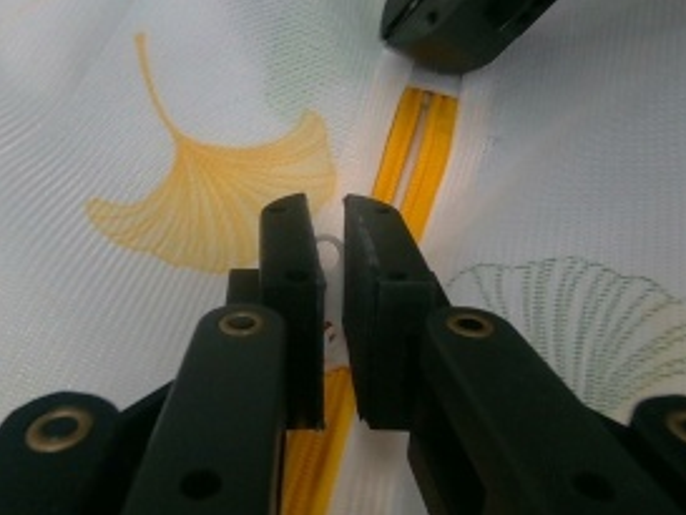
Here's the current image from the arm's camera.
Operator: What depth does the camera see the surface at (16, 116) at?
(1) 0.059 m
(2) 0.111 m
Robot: (2) 0.111 m
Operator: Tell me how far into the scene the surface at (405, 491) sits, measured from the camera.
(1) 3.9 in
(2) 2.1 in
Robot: (1) 3.9 in
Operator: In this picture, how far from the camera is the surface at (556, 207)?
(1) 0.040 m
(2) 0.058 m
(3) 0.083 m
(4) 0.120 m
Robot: (4) 0.120 m
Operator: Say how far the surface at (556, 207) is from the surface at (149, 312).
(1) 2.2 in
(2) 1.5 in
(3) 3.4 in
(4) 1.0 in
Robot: (3) 3.4 in
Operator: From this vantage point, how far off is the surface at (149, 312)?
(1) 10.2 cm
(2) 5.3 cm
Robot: (1) 10.2 cm
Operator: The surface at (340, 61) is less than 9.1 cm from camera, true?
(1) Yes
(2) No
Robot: (2) No
